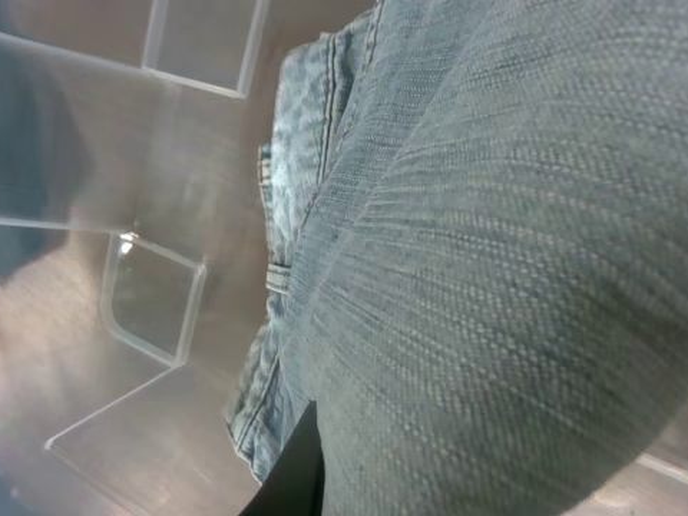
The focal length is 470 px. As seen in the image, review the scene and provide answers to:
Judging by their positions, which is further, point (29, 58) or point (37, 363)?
point (37, 363)

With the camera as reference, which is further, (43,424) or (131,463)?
(43,424)

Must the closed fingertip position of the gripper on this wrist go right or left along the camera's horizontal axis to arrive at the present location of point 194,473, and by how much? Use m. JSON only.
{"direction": "left", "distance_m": 0.101}

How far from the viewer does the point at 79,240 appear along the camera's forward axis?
0.335 m

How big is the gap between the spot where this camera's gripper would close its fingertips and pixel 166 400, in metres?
0.258

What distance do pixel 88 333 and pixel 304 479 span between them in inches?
12.87

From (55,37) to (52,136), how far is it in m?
0.069

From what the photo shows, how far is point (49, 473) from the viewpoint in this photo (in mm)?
370

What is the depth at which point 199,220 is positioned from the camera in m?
0.291

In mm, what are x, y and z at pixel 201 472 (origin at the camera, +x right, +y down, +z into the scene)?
(-94, 142, 308)

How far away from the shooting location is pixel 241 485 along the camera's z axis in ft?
0.973

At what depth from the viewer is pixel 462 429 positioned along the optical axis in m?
0.064

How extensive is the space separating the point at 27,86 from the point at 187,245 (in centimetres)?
18.6

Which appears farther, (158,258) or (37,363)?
(37,363)

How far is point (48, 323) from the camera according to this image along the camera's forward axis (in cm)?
35.6

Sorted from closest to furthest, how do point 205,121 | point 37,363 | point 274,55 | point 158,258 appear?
point 274,55 → point 205,121 → point 158,258 → point 37,363

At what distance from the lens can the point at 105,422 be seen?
0.341 meters

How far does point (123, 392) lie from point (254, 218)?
0.166 metres

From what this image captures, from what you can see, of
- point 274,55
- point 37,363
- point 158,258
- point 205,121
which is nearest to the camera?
point 274,55

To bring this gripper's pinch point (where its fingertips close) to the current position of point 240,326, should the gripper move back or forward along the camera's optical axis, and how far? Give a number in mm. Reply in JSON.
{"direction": "forward", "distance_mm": 191}

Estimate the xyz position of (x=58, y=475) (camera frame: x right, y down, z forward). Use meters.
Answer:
(-0.225, 0.171, 0.367)

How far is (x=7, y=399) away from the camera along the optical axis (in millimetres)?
383

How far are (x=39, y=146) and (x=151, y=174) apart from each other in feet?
0.364

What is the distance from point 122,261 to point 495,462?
311 millimetres

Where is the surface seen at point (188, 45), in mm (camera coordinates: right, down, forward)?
(-95, -131, 284)

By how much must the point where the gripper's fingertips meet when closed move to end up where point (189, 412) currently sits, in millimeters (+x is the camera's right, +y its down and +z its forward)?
(-103, 67, 213)

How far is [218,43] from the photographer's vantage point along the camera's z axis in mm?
275
